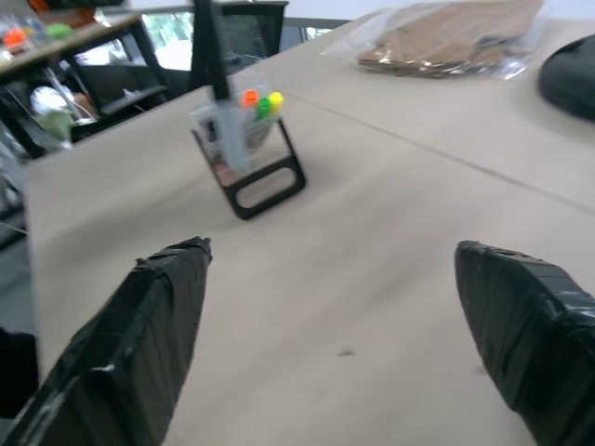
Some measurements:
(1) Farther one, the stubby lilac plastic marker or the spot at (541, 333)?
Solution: no stubby lilac plastic marker in this image
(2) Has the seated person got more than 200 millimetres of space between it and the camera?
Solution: no seated person visible
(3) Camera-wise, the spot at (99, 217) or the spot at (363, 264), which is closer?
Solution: the spot at (363, 264)
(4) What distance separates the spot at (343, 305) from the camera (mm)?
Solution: about 235 millimetres
